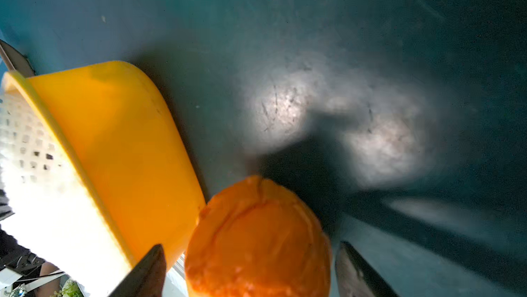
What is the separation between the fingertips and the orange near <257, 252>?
11 millimetres
